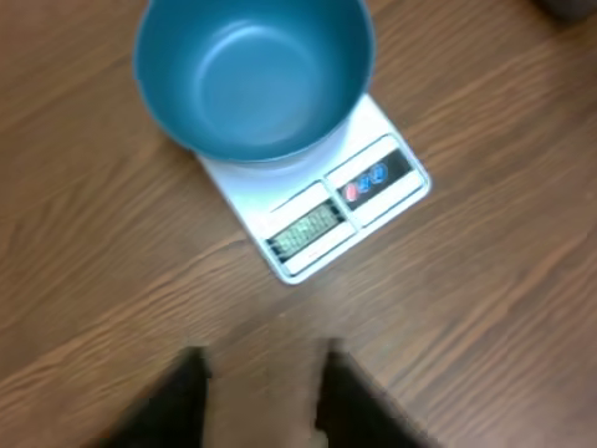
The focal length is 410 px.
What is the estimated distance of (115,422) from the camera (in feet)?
1.091

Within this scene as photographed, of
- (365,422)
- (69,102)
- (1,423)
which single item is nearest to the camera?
(365,422)

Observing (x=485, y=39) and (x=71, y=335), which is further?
(x=485, y=39)

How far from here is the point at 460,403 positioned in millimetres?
341

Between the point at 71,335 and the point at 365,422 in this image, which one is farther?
the point at 71,335

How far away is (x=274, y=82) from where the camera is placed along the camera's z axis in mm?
346

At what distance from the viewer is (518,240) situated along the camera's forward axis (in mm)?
365

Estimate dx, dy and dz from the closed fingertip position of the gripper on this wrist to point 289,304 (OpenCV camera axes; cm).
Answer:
(-0.1, 3.6, 25.7)

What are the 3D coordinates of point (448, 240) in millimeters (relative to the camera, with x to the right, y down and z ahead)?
(131, 15, 364)

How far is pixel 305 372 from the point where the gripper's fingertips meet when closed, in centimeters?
26.5

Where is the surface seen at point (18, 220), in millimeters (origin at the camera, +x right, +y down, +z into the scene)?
(-264, -3, 360)

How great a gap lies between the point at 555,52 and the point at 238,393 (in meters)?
0.428

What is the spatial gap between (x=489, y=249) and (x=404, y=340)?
109mm

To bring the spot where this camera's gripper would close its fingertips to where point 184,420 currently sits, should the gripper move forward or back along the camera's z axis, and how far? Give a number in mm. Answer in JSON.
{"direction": "back", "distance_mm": 30}

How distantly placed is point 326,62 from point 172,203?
7.23 inches

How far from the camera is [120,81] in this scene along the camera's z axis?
0.385 meters

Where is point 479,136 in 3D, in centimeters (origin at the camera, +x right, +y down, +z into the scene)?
(16.5, -8.0, 38.1)

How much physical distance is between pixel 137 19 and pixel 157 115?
0.192 metres

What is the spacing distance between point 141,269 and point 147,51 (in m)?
0.182

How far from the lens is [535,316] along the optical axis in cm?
35.4

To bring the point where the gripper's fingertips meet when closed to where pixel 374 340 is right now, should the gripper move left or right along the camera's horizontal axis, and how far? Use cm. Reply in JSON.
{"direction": "right", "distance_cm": 7.2}

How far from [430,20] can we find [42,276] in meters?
0.440

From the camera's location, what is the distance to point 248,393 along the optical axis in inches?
13.34

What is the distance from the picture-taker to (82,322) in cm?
34.6

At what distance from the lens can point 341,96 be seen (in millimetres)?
325

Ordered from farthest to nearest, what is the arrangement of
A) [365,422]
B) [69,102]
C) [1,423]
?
1. [69,102]
2. [1,423]
3. [365,422]

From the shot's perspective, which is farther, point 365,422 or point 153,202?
point 153,202
